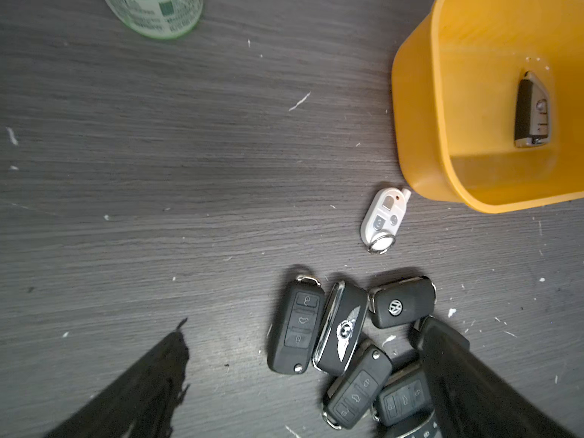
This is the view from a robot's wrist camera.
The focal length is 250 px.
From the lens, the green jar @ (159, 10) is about six inches away.
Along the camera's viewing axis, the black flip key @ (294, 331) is seven inches out.
